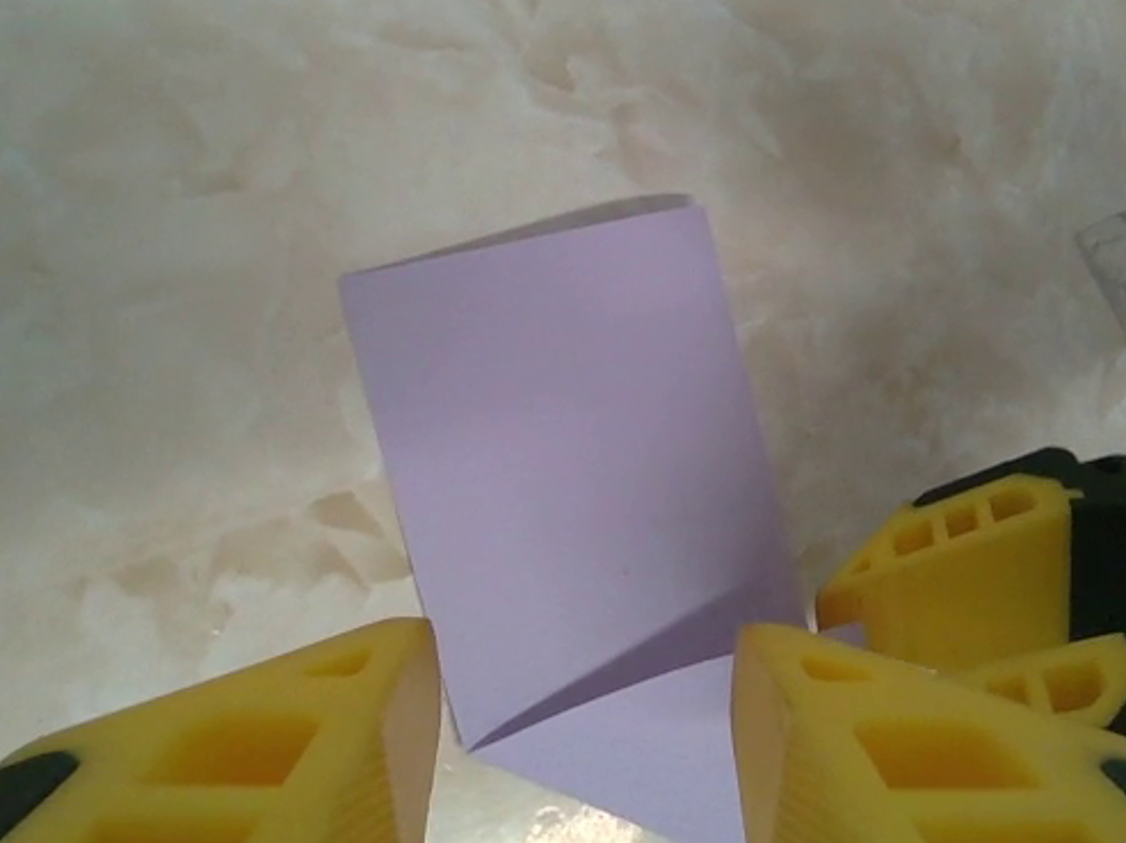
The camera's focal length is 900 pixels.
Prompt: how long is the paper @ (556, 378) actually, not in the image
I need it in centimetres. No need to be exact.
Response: about 14 cm

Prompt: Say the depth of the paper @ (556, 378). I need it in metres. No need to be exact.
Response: about 0.21 m

